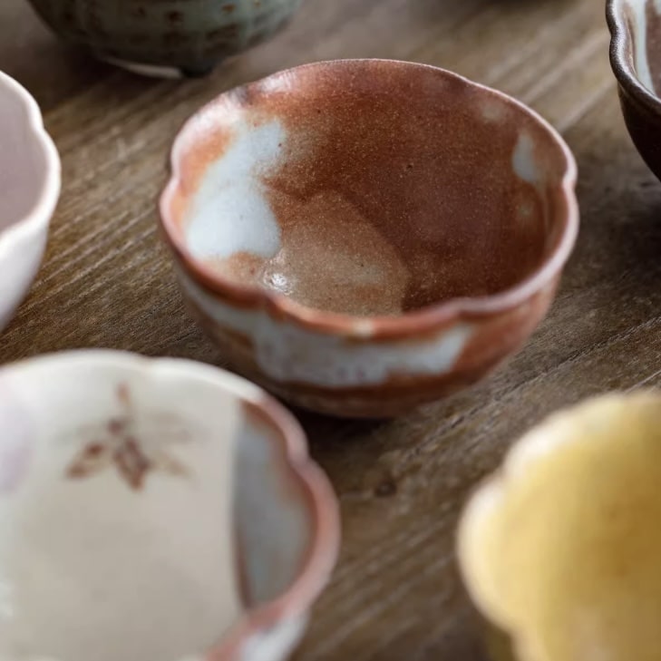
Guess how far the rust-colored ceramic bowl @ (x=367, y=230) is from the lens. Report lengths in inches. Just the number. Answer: 14
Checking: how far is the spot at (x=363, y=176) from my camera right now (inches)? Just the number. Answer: 14
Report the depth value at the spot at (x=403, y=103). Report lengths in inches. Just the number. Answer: 14
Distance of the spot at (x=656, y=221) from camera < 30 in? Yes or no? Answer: yes
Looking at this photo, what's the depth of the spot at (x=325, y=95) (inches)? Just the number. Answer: 14
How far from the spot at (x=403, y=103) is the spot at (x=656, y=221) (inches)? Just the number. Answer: 3
